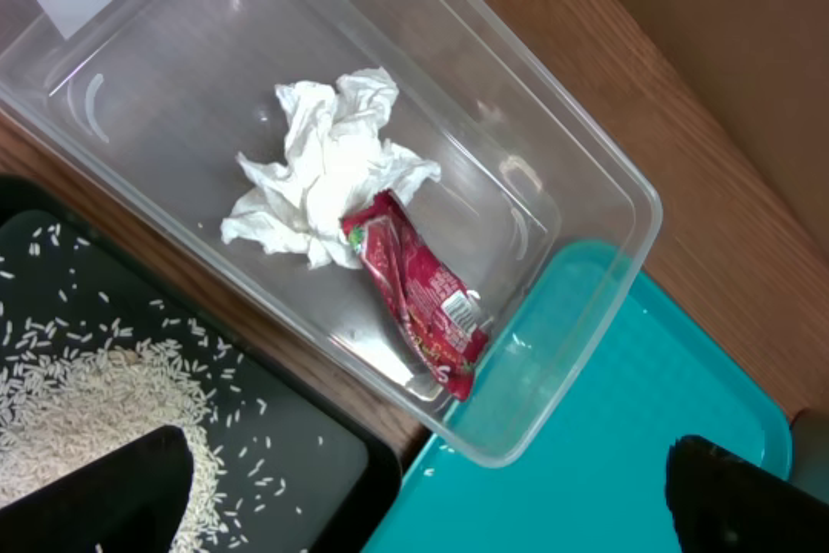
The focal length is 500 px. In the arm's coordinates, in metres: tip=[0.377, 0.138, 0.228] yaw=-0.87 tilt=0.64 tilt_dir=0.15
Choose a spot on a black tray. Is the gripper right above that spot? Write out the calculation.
Black tray: pixel (343, 475)
Spot straight below the gripper: (294, 359)
Offset right in the picture ≈ 0.032 m
Offset up in the picture ≈ -0.074 m
Picture right, in the arm's axes = (cos(yaw), sin(yaw)) = (cos(-0.87), sin(-0.87)) = (0.645, -0.764)
Picture up, in the arm's axes = (-sin(yaw), cos(yaw)) = (0.764, 0.645)
Move = offset right * picture right + offset up * picture up = 0.032 * (0.645, -0.764) + (-0.074) * (0.764, 0.645) = (-0.036, -0.072) m
New position = tip + move = (0.377, 0.138) + (-0.036, -0.072) = (0.341, 0.066) m
Distance to move = sqrt((-0.036)^2 + (-0.072)^2) = 0.080 m
Lined up (within 0.02 m)? 0.080 >= 0.02, so no
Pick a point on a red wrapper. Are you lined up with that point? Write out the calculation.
Red wrapper: pixel (435, 312)
Spot straight below the gripper: (294, 359)
Offset right in the picture ≈ 0.084 m
Offset up in the picture ≈ 0.030 m
Picture right, in the arm's axes = (cos(yaw), sin(yaw)) = (cos(-0.87), sin(-0.87)) = (0.645, -0.764)
Picture up, in the arm's axes = (-sin(yaw), cos(yaw)) = (0.764, 0.645)
Move = offset right * picture right + offset up * picture up = 0.084 * (0.645, -0.764) + 0.030 * (0.764, 0.645) = (0.077, -0.045) m
New position = tip + move = (0.377, 0.138) + (0.077, -0.045) = (0.454, 0.093) m
Distance to move = sqrt(0.077^2 + (-0.045)^2) = 0.089 m
Lined up (within 0.02 m)? 0.089 >= 0.02, so no
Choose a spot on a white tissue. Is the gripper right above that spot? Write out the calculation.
White tissue: pixel (343, 168)
Spot straight below the gripper: (294, 359)
Offset right in the picture ≈ 0.017 m
Offset up in the picture ≈ 0.109 m
Picture right, in the arm's axes = (cos(yaw), sin(yaw)) = (cos(-0.87), sin(-0.87)) = (0.645, -0.764)
Picture up, in the arm's axes = (-sin(yaw), cos(yaw)) = (0.764, 0.645)
Move = offset right * picture right + offset up * picture up = 0.017 * (0.645, -0.764) + 0.109 * (0.764, 0.645) = (0.094, 0.057) m
New position = tip + move = (0.377, 0.138) + (0.094, 0.057) = (0.471, 0.195) m
Distance to move = sqrt(0.094^2 + 0.057^2) = 0.110 m
Lined up (within 0.02 m)? 0.110 >= 0.02, so no
